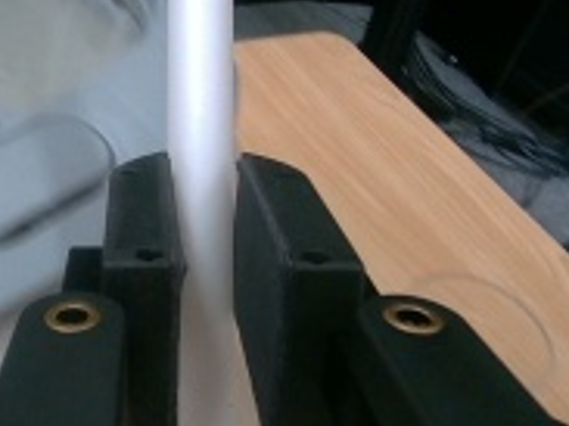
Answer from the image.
Q: am i right that the surface at (405, 110) is further from camera than the surface at (278, 408)
A: Yes
Q: Distance between the surface at (51, 284) and the surface at (408, 79) please
(Unit: m) Tell me briefly.
A: Roughly 1.674 m in a straight line.
Q: The surface at (312, 206) to the surface at (278, 408), how far? (Unit: m) Tell me briefly.
A: ~0.025 m
Q: What is the Euclidean distance between the surface at (13, 38) and the surface at (405, 110)? (Unit: m) Tell me briefly.
A: ~0.446 m
